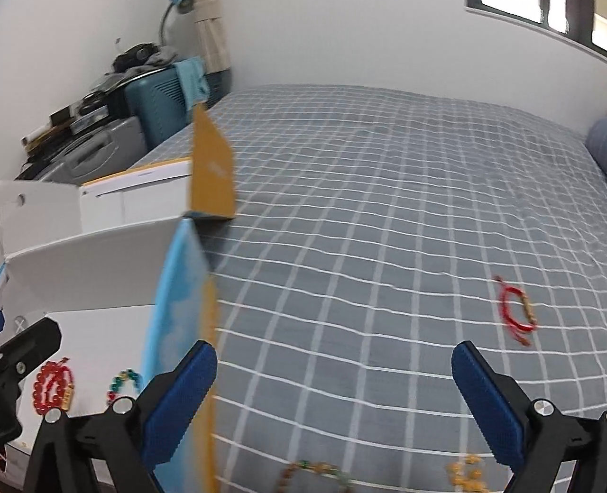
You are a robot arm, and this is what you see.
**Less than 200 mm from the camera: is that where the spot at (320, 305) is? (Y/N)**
N.

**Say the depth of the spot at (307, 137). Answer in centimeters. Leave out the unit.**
76.9

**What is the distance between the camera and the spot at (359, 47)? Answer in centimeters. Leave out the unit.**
92.4

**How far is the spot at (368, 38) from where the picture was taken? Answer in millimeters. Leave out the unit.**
890

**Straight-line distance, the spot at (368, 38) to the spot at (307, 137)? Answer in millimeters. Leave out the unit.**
558

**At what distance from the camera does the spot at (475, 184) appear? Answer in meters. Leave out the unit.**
0.533

